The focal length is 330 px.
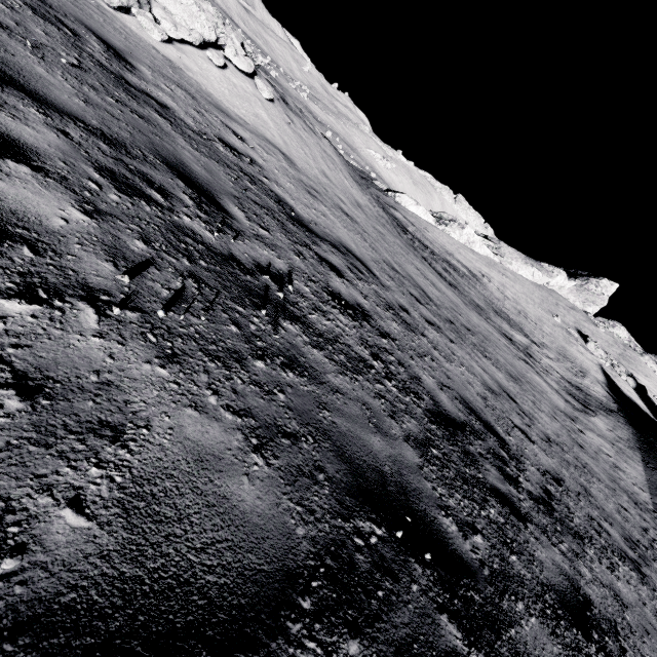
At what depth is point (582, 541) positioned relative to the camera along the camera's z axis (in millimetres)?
5133

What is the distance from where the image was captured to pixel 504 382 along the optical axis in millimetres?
9898

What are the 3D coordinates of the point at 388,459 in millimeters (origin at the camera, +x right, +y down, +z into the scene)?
(492, 1072, 2689)

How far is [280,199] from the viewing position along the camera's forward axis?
250 inches

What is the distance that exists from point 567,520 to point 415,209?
29094mm

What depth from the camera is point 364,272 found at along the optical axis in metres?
6.88

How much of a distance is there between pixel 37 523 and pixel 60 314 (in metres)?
0.94

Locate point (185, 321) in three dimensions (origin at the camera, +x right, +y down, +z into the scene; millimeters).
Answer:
(-923, -43, 2117)

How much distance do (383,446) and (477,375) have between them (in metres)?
6.12

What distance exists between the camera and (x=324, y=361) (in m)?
3.16

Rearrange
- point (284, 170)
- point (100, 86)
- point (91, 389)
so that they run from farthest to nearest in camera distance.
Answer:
point (284, 170)
point (100, 86)
point (91, 389)

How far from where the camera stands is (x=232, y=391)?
1.96 m

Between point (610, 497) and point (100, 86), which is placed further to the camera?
point (610, 497)

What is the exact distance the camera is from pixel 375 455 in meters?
2.59

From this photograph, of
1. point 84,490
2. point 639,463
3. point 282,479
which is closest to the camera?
point 84,490

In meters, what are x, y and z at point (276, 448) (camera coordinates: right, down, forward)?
(-0.30, 0.69, 1.89)

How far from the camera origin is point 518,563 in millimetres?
3008

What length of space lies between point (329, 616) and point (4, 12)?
649cm

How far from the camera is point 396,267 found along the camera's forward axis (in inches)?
394

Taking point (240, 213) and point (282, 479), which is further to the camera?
point (240, 213)

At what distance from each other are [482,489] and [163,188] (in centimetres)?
470

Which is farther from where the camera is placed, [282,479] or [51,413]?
[282,479]

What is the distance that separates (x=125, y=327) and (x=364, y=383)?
7.70 ft
